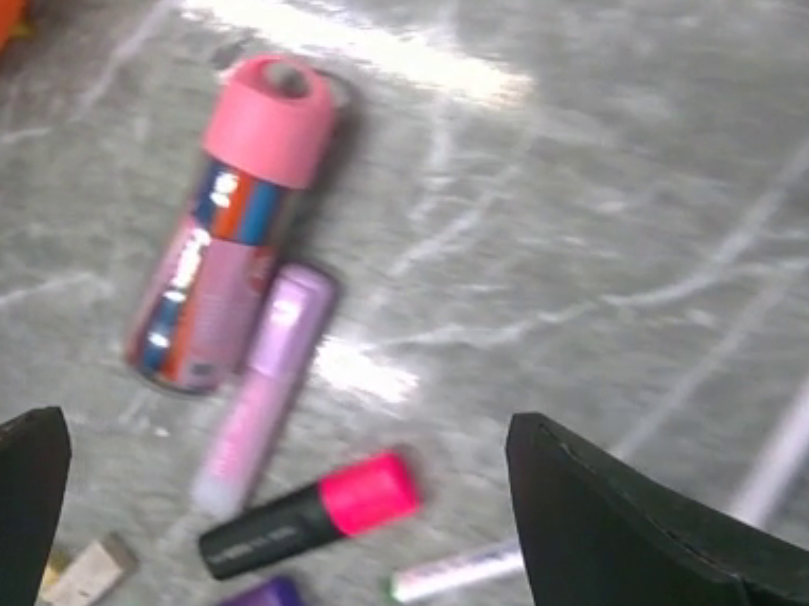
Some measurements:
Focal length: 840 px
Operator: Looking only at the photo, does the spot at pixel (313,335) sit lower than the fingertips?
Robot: No.
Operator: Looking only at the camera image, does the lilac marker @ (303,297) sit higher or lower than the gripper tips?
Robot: In the camera image, the lilac marker @ (303,297) appears higher than the gripper tips.
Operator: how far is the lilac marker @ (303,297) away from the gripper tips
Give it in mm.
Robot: 180 mm away.
